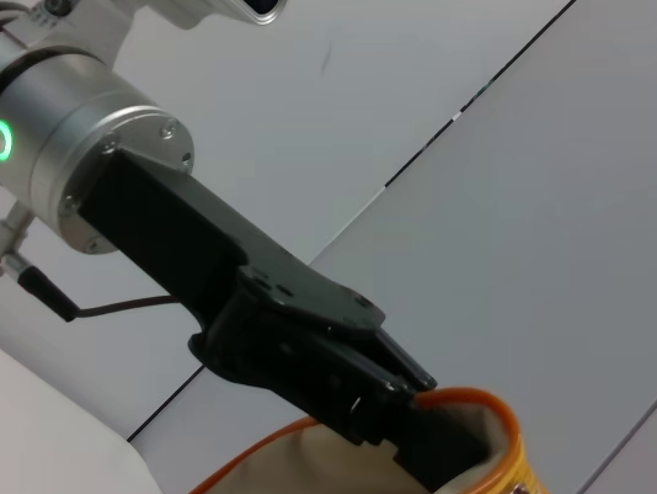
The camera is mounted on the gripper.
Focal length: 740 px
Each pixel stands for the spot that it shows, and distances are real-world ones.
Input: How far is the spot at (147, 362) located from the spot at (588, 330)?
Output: 44.6 cm.
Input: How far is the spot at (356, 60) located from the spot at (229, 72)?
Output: 15.3 cm.
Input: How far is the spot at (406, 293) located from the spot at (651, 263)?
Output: 23.5 cm.
